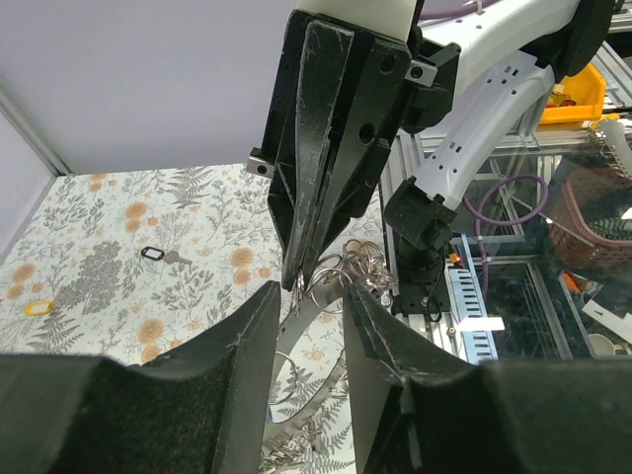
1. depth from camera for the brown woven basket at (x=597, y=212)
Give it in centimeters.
63.9
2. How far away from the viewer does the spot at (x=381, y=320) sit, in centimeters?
10.2
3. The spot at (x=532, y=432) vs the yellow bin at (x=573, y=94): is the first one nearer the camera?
Yep
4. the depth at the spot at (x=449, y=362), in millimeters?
73
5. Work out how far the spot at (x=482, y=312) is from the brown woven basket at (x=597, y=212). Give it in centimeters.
29.4
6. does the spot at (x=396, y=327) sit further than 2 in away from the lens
Yep
